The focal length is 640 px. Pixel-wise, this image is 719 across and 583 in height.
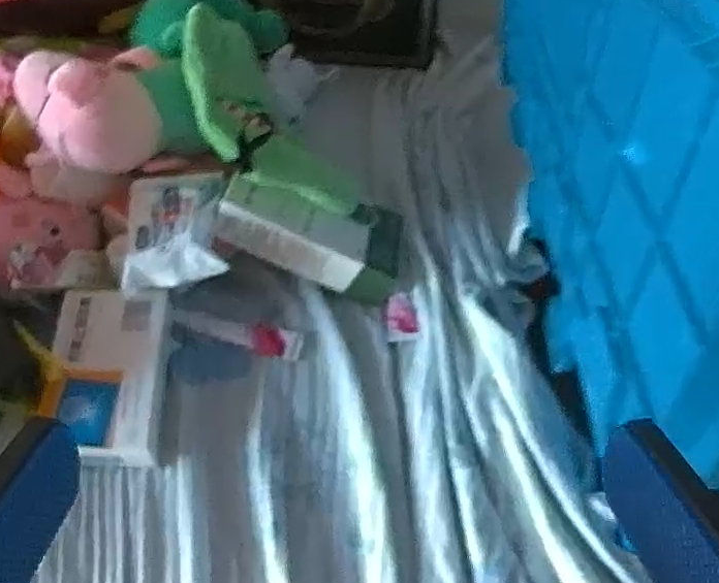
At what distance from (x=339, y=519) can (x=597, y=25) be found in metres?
0.314

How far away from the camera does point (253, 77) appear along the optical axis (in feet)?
1.585

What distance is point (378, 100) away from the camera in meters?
0.677

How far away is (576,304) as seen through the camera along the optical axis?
341 mm

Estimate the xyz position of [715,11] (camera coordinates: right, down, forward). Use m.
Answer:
(0.132, -0.099, 0.193)

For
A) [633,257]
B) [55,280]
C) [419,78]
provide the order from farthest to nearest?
[419,78], [55,280], [633,257]

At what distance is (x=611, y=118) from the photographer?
0.942 feet

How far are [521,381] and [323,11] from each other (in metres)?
0.489

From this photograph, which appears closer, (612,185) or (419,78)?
(612,185)

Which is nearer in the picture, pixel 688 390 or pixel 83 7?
pixel 688 390

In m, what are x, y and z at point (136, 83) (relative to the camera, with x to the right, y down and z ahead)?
(-0.165, -0.153, 0.439)

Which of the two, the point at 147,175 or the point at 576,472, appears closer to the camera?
the point at 576,472

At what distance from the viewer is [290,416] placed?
416mm

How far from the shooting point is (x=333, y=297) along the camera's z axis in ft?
1.611

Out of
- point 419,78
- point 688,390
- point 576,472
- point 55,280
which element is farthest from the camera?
point 419,78

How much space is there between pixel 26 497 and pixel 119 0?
547 millimetres

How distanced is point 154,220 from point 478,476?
283 mm

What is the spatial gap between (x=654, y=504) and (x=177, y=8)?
1.751ft

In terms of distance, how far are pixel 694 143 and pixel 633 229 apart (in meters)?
0.064

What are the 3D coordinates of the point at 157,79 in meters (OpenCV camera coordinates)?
(-0.153, -0.158, 0.449)

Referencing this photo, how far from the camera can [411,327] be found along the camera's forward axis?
18.33 inches

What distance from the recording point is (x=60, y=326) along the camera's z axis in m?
0.417

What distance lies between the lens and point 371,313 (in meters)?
0.482
